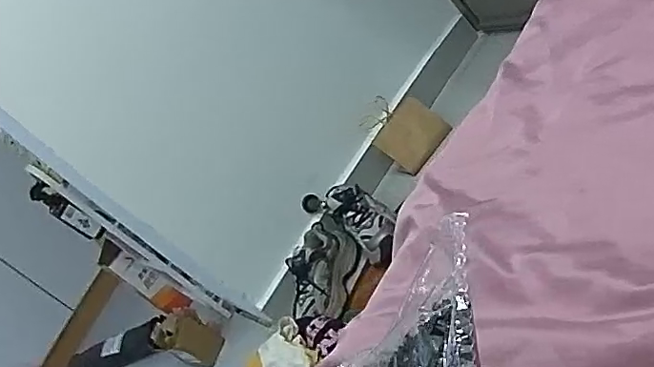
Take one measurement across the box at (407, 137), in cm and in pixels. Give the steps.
True span ≈ 14.2 cm
Opposite edges: (391, 158), (430, 110)
Span in pixels = √((430 − 391)² + (158 − 110)²) = 62 px
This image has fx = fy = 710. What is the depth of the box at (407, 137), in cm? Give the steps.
Distance = focal length × true span / span in pixels = 710 × 14.2 / 62 = 162.6 cm
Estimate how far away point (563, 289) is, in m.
0.462
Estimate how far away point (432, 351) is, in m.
0.132
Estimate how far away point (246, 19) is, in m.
1.391
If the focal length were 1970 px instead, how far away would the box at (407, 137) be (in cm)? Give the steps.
Distance = focal length × true span / span in pixels = 1970 × 14.2 / 62 = 451.2 cm
